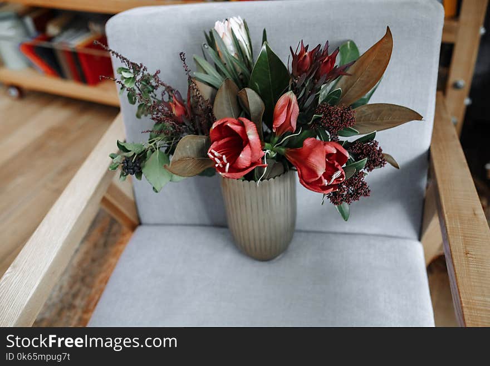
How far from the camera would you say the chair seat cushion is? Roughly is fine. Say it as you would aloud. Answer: One hundred twenty-two centimetres.
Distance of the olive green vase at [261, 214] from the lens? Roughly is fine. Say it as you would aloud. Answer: One hundred fourteen centimetres.
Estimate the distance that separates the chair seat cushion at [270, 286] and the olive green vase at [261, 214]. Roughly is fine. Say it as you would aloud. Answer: Sixteen centimetres.
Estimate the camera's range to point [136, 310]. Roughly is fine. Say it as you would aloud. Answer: One hundred twenty-one centimetres.
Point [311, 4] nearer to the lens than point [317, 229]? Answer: Yes.
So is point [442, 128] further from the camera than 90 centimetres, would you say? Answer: Yes.
